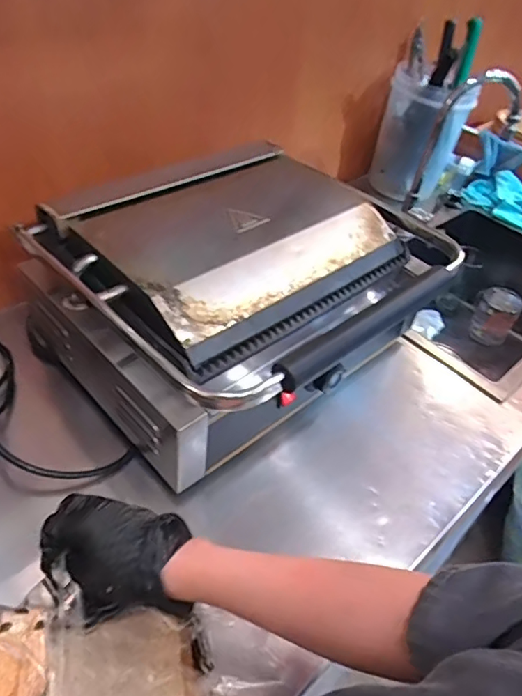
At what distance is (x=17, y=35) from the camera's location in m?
0.572

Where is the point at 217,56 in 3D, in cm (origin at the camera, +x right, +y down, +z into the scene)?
(-6.6, -43.5, 78.6)

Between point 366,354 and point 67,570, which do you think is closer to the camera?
point 67,570

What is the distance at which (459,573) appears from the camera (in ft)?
1.124

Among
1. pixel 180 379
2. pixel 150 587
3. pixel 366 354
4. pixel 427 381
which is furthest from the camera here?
pixel 427 381

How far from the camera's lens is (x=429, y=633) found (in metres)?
0.319

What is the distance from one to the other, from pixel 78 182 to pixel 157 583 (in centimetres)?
55.1

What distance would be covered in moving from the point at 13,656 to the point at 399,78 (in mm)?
1071

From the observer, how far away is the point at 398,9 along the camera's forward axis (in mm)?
911

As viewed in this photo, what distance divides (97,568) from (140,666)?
0.095m

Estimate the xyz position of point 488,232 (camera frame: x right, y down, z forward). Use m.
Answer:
(0.506, -0.257, 1.169)

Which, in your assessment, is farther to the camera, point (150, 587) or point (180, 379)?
point (180, 379)

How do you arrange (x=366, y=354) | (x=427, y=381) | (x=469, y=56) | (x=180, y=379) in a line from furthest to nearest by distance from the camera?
(x=469, y=56)
(x=427, y=381)
(x=366, y=354)
(x=180, y=379)

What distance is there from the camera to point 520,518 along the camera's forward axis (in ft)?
4.223

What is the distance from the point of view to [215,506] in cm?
58.8

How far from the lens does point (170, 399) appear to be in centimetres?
49.1

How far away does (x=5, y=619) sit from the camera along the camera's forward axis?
1.173 feet

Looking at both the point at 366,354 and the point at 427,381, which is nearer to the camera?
the point at 366,354

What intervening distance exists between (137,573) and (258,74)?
2.555ft

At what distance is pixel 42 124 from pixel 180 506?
0.489 m

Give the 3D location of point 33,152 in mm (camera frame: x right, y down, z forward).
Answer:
(-283, -243, 656)

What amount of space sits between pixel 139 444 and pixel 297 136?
70.6 centimetres

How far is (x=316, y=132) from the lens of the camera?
1.032m
